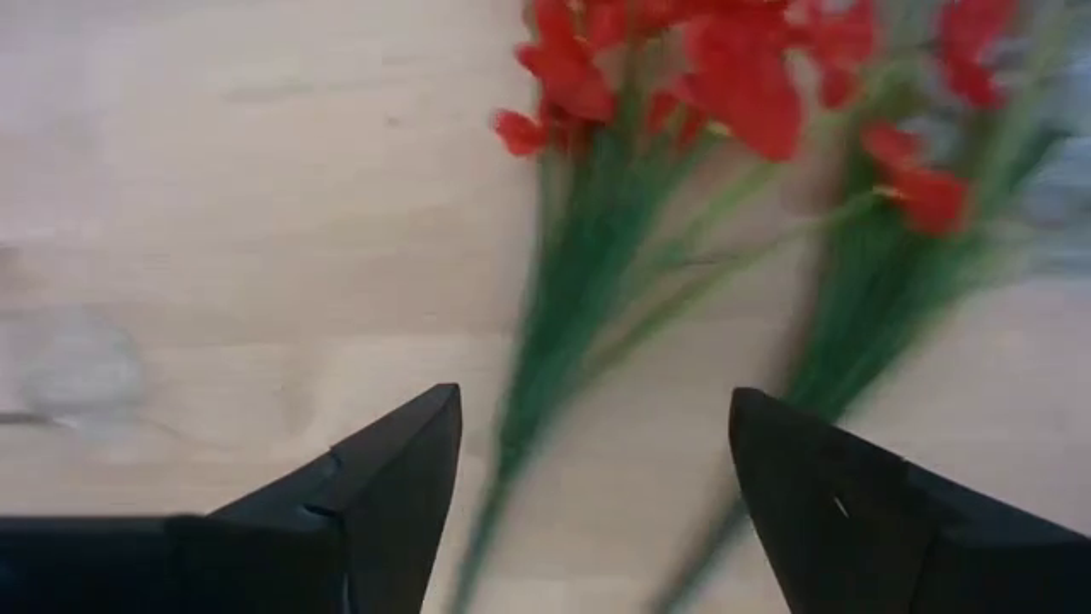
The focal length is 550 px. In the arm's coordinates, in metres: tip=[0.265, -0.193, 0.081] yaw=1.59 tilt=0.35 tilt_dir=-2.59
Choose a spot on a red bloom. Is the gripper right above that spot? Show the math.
Red bloom: at (929, 190)
Going straight down, the gripper lands at: (623, 347)
Error right in the picture ~ 0.090 m
Error up in the picture ~ 0.051 m
Picture right, in the arm's axes = (cos(yaw), sin(yaw)) = (cos(1.59), sin(1.59)) = (-0.019, 1.000)
Picture up, in the arm's axes = (-sin(yaw), cos(yaw)) = (-1.000, -0.019)
Move = error right * picture right + error up * picture up = 0.090 * (-0.019, 1.000) + 0.051 * (-1.000, -0.019) = (-0.053, 0.089) m
Target = tip + move = (0.265, -0.193) + (-0.053, 0.089) = (0.212, -0.104) m
Distance to move = sqrt((-0.053)**2 + 0.089**2) = 0.104 m
Lined up (within 0.02 m)? 0.104 >= 0.02, so no
